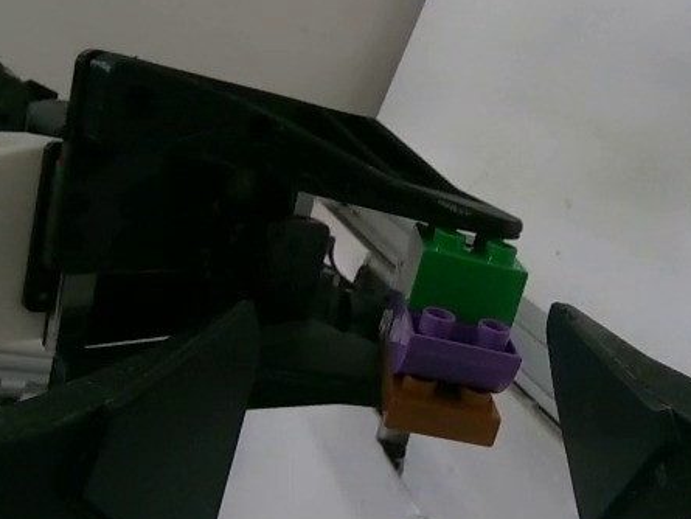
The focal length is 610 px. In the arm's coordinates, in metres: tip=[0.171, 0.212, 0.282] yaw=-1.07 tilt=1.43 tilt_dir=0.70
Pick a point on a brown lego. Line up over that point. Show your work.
Brown lego: pixel (423, 407)
Spot straight below the gripper: (490, 335)
Error right in the picture ≈ -0.019 m
Error up in the picture ≈ -0.017 m
Picture right, in the arm's axes = (cos(yaw), sin(yaw)) = (cos(-1.07), sin(-1.07)) = (0.480, -0.877)
Picture up, in the arm's axes = (-sin(yaw), cos(yaw)) = (0.877, 0.480)
Move = error right × picture right + error up × picture up = -0.019 × (0.480, -0.877) + (-0.017) × (0.877, 0.480) = (-0.024, 0.009) m
Goal = tip + move = (0.171, 0.212) + (-0.024, 0.009) = (0.147, 0.221) m
Distance to move = √((-0.024)² + 0.009²) = 0.026 m
Lined up to begin with (within 0.02 m)? 0.026 ≥ 0.02, so no
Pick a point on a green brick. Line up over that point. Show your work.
Green brick: pixel (479, 283)
Spot straight below the gripper: (490, 335)
Error right in the picture ≈ 0.000 m
Error up in the picture ≈ 0.013 m
Picture right, in the arm's axes = (cos(yaw), sin(yaw)) = (cos(-1.07), sin(-1.07)) = (0.480, -0.877)
Picture up, in the arm's axes = (-sin(yaw), cos(yaw)) = (0.877, 0.480)
Move = error right × picture right + error up × picture up = 0.000 × (0.480, -0.877) + 0.013 × (0.877, 0.480) = (0.011, 0.006) m
Goal = tip + move = (0.171, 0.212) + (0.011, 0.006) = (0.182, 0.218) m
Distance to move = √(0.011² + 0.006²) = 0.013 m
Lined up to begin with (within 0.02 m)? 0.013 < 0.02, so yes
